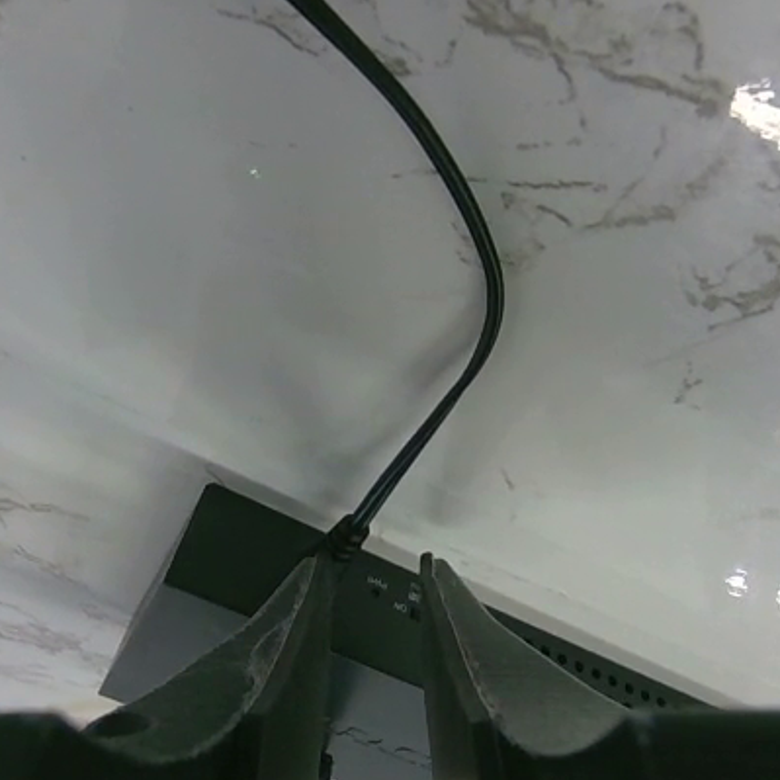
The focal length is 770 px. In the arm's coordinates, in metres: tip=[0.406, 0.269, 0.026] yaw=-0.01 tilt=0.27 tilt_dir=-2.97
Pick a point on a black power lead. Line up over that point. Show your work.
Black power lead: pixel (348, 536)
Where the gripper would land: (390, 511)
Gap right in the image: about -0.008 m
Gap up in the image: about -0.006 m
Image right, in the arm's axes = (cos(yaw), sin(yaw)) = (cos(-0.01), sin(-0.01)) = (1.000, -0.010)
Image up, in the arm's axes = (-sin(yaw), cos(yaw)) = (0.010, 1.000)
Move = gap right * image right + gap up * image up = -0.008 * (1.000, -0.010) + (-0.006) * (0.010, 1.000) = (-0.008, -0.006) m
New position = tip + move = (0.406, 0.269) + (-0.008, -0.006) = (0.398, 0.263) m
Distance to move = sqrt((-0.008)^2 + (-0.006)^2) = 0.010 m
Already lined up (within 0.02 m)? 0.010 < 0.02, so yes
